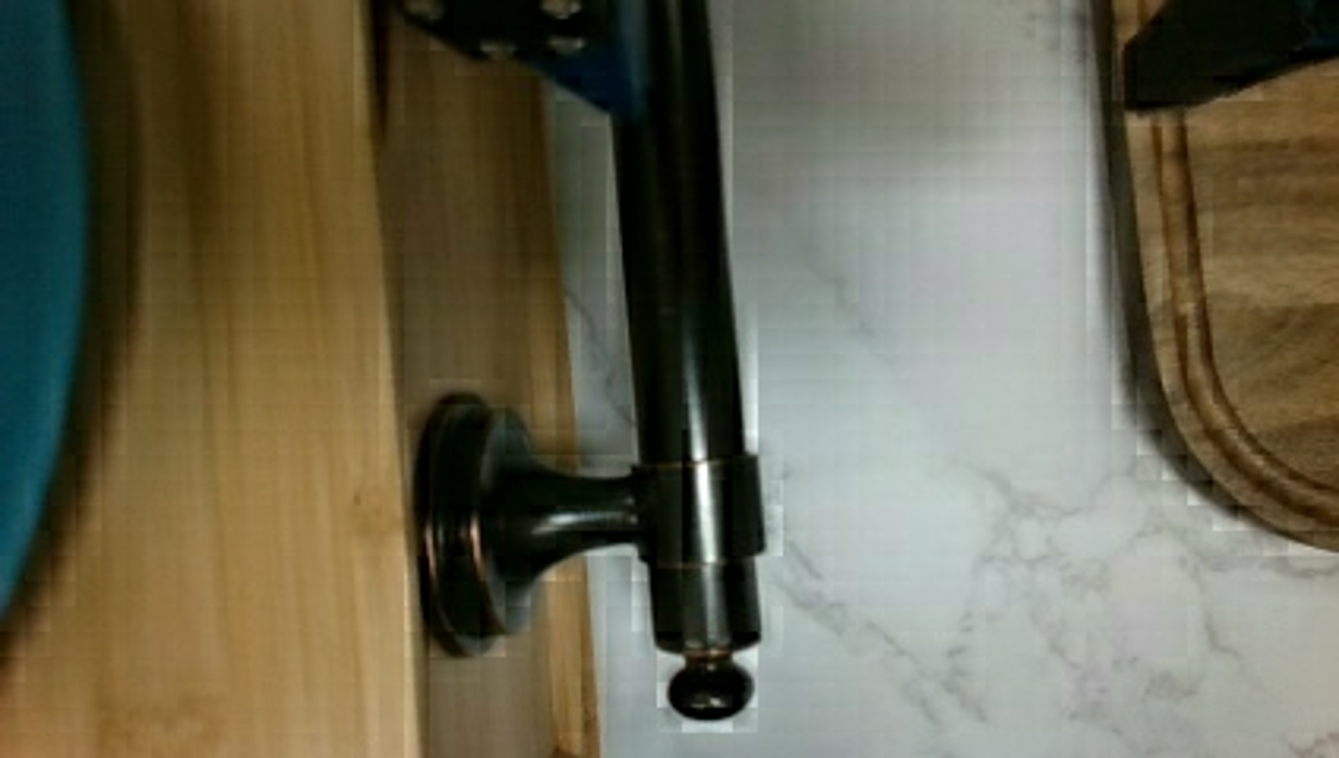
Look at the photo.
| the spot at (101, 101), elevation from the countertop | 13 cm |
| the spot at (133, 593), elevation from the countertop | 13 cm |
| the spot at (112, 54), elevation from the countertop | 13 cm |
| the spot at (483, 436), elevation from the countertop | 10 cm |
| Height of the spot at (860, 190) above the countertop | 0 cm |
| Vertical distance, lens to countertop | 27 cm |
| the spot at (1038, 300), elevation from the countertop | 0 cm |
